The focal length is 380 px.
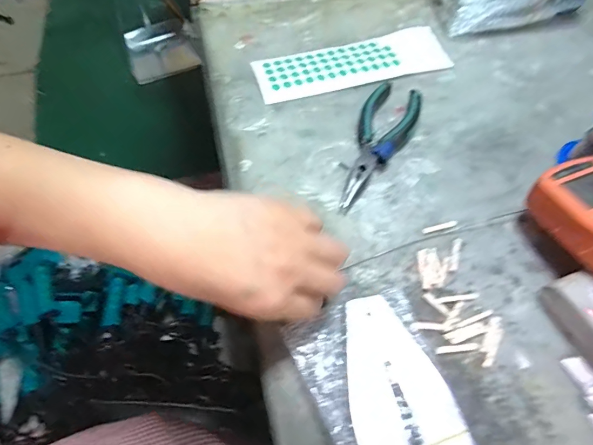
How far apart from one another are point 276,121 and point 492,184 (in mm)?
218

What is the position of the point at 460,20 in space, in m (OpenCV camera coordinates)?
(0.196, -0.242, 0.455)

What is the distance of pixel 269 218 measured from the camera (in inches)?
8.89

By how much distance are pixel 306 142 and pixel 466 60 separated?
0.231m

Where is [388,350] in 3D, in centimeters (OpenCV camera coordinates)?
(6.3, 8.9, 26.4)

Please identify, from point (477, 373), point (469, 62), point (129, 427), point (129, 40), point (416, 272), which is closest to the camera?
point (477, 373)

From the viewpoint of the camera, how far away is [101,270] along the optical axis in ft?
2.763

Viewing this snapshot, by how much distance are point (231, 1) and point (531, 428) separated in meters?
0.542

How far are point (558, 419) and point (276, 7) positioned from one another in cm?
51.3

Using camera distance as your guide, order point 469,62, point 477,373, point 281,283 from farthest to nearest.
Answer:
point 469,62, point 477,373, point 281,283

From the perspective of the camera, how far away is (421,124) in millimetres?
394

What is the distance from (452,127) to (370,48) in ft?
0.450

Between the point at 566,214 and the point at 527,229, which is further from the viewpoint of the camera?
the point at 527,229

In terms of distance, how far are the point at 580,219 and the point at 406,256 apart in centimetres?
12.7

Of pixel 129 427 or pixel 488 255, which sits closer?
pixel 488 255

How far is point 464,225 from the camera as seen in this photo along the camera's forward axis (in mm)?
333

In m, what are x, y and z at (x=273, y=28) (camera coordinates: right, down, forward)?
(-0.029, -0.240, 0.470)

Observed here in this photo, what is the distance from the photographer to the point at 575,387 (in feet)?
0.891

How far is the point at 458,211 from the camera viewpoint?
341 millimetres

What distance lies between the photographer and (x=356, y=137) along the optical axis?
0.381 meters

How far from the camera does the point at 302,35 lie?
1.528 feet

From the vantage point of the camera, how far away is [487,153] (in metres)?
0.379

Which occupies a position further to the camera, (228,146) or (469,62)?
(469,62)
